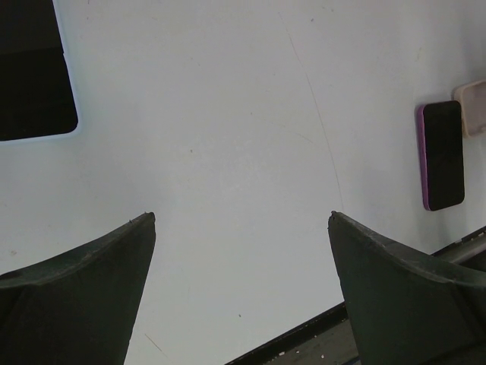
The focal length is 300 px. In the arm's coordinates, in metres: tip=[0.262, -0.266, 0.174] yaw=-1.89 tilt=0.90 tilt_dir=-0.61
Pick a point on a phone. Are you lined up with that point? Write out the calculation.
Phone: pixel (439, 119)
Going straight down, the gripper lands at: (190, 194)
Gap right in the picture ≈ 0.336 m
Gap up in the picture ≈ 0.090 m
Picture right, in the arm's axes = (cos(yaw), sin(yaw)) = (cos(-1.89), sin(-1.89)) = (-0.314, -0.949)
Picture up, in the arm's axes = (-sin(yaw), cos(yaw)) = (0.949, -0.314)
Move = gap right × picture right + gap up × picture up = 0.336 × (-0.314, -0.949) + 0.090 × (0.949, -0.314) = (-0.020, -0.347) m
Target = tip + move = (0.262, -0.266) + (-0.020, -0.347) = (0.242, -0.613) m
Distance to move = √((-0.020)² + (-0.347)²) = 0.348 m
Lined up (within 0.02 m)? 0.348 ≥ 0.02, so no
